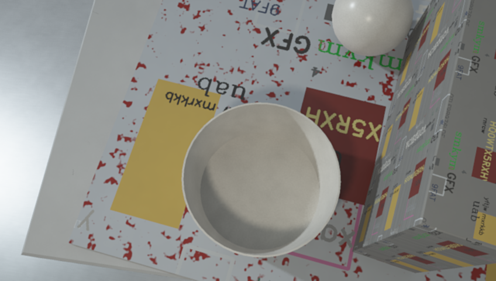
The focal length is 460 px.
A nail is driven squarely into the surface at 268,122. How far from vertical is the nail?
79°
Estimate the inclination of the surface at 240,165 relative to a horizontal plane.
0°
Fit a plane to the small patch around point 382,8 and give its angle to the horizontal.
23°
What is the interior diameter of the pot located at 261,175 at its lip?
4 inches
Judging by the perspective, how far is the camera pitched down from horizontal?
72°
